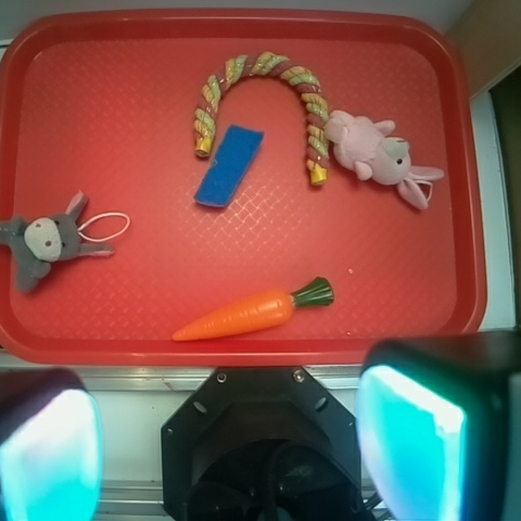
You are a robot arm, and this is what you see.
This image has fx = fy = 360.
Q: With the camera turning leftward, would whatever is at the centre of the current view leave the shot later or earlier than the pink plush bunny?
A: later
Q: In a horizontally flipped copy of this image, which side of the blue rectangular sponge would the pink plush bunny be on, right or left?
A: left
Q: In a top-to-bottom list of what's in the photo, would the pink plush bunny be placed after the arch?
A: yes
